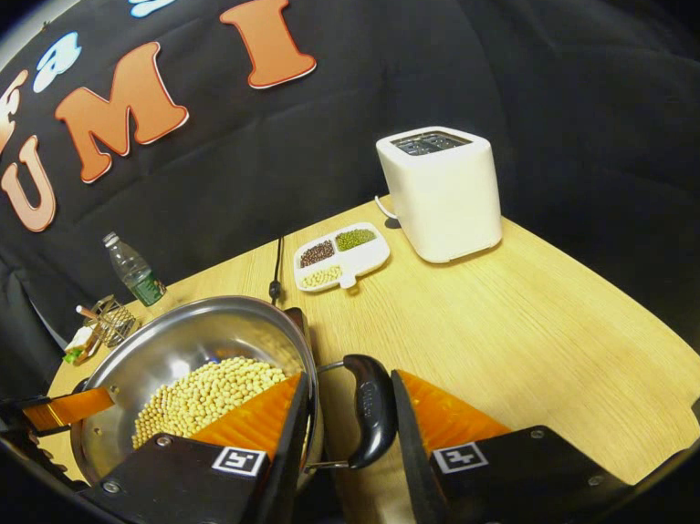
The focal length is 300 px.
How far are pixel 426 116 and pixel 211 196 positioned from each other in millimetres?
563

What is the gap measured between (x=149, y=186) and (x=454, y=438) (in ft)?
2.464

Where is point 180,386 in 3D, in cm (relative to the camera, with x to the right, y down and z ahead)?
(-17.7, 15.2, 24.3)

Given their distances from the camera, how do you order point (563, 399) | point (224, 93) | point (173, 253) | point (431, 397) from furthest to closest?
point (173, 253) → point (224, 93) → point (563, 399) → point (431, 397)

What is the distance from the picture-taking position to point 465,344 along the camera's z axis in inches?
9.67

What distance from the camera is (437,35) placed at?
0.482 m

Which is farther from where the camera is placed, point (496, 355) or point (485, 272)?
point (485, 272)

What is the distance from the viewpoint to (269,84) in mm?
504

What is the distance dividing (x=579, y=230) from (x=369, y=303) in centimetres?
64.9

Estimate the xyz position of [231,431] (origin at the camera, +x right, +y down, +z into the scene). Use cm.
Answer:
(-4.4, 7.3, 8.5)

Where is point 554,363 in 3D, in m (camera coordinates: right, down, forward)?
(0.170, 0.099, 0.186)

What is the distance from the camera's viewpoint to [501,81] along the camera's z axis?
52.9cm

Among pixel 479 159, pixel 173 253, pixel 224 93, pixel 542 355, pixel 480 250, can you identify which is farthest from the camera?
pixel 173 253

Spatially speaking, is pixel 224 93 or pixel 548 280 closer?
pixel 548 280

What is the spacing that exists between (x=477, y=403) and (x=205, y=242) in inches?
27.08

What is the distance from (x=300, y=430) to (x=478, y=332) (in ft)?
0.686

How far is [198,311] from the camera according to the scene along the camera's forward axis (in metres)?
0.259

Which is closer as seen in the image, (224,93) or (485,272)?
(485,272)

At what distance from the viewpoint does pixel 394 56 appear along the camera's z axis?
0.512 meters

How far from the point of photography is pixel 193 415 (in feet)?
0.677

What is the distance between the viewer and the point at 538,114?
0.515 metres

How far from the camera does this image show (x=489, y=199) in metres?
0.288

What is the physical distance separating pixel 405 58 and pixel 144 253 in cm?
86.5
